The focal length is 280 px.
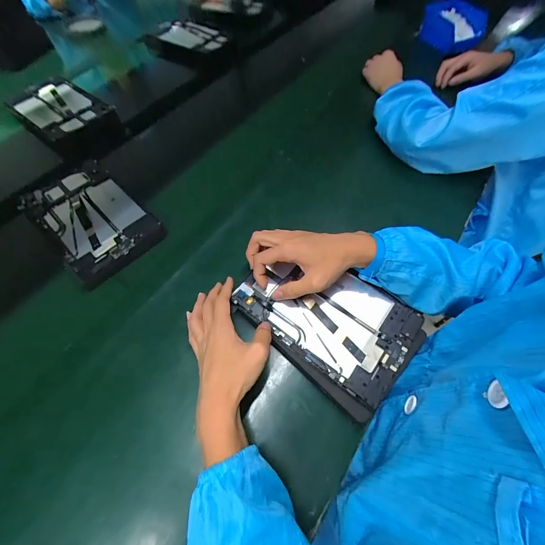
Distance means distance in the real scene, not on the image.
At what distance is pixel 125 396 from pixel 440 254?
1.533ft

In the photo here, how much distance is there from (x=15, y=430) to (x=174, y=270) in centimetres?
26.8

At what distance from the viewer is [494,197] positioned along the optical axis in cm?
57.1

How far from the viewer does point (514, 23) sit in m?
0.924

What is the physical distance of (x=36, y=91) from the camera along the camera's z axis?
64.9 cm

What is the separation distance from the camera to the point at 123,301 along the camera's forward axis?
0.418m

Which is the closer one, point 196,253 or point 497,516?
point 497,516

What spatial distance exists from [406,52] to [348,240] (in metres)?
0.897

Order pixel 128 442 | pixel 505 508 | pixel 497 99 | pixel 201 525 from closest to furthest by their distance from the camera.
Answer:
pixel 505 508 → pixel 201 525 → pixel 128 442 → pixel 497 99

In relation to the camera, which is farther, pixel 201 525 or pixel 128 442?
pixel 128 442

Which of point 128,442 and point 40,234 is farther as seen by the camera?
point 40,234

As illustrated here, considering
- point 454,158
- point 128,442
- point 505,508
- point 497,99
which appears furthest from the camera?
point 454,158

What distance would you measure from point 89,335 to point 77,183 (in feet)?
1.027

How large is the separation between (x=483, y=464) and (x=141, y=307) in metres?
0.419

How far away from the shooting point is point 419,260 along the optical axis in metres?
0.368

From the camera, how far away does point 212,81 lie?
898 mm

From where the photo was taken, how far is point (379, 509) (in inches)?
9.28

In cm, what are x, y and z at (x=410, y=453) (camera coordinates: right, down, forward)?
(11.3, 14.9, 22.5)

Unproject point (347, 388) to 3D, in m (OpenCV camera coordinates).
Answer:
(0.093, 0.145, 0.342)

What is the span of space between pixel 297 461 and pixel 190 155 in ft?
2.054

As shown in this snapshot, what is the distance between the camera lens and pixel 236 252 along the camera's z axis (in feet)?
1.553

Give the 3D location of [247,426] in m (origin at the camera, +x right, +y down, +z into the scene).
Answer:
(-0.030, 0.189, 0.337)

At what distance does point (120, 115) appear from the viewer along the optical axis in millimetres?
1170
